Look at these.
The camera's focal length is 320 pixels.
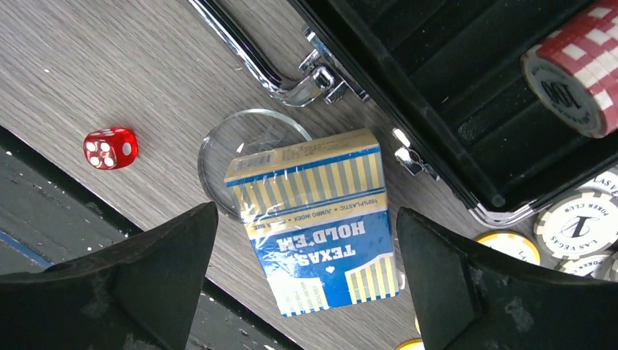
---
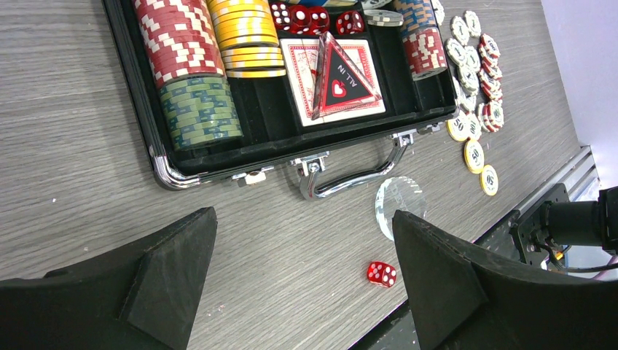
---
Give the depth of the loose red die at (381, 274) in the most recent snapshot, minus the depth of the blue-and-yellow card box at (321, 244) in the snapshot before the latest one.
12.2 centimeters
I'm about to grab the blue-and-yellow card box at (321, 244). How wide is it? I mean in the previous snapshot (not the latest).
6.5 centimeters
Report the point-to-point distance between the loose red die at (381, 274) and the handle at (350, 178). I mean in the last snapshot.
8.7 centimeters
